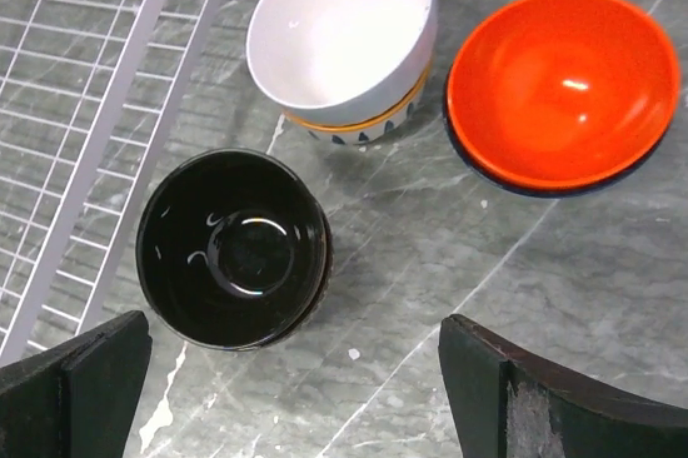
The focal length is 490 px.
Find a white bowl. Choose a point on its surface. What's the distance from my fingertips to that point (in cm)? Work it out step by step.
Where the fingertips would meet: pixel (301, 318), depth ≈ 14.9 cm
White bowl: pixel (340, 29), depth ≈ 30.4 cm
Ahead = object depth - fingertip depth = 30.4 - 14.9 = 15.5 cm
Right of the fingertips ≈ 2.1 cm
Down from the fingertips ≈ -16.2 cm
Straight-line distance = √(ahead² + right² + down²) = √(15.5² + 2.1² + (-16.2)²) = 22.5 cm
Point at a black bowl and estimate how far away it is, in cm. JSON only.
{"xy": [234, 248], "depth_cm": 32.7}
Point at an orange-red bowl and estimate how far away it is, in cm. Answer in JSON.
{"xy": [563, 85], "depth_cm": 28.5}
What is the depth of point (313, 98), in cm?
30.2
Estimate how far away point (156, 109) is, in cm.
41.1
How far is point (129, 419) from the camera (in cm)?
13.0
